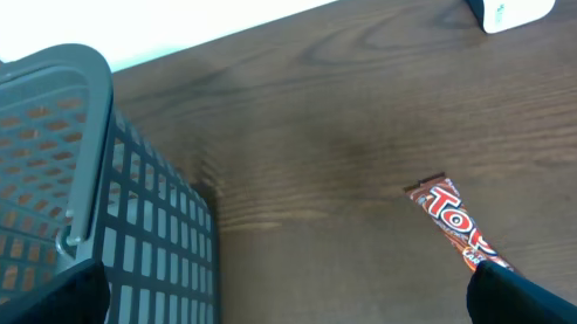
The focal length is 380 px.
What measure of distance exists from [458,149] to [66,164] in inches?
18.17

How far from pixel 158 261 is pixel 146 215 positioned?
41mm

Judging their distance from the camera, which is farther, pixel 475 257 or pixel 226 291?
pixel 226 291

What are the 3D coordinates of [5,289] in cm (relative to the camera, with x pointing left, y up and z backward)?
(31.9, -14.3, -42.5)

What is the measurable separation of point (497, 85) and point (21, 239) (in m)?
0.639

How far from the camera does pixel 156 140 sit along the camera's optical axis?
2.016ft

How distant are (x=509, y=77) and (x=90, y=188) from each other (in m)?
0.493

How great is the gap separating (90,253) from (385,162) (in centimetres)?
36.1

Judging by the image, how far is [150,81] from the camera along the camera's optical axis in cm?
67.8

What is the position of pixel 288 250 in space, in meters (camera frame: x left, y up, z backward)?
(0.000, -0.110, -0.478)

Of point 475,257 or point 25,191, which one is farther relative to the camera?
point 25,191

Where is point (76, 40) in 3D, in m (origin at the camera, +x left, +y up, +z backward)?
(0.374, 0.214, -0.653)

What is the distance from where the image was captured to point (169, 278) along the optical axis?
13.60 inches

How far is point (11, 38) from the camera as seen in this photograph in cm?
63.5

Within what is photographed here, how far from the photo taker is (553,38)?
488 millimetres

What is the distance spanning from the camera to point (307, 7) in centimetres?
63.7

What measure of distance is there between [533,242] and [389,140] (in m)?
0.194

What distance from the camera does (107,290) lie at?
0.099 meters

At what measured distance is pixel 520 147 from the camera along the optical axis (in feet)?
1.465

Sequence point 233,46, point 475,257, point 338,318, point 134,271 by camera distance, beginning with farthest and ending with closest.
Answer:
1. point 233,46
2. point 338,318
3. point 475,257
4. point 134,271

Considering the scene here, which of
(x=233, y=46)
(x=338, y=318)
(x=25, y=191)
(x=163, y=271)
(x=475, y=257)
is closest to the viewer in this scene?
(x=163, y=271)

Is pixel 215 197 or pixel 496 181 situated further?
pixel 215 197

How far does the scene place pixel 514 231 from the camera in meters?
0.414
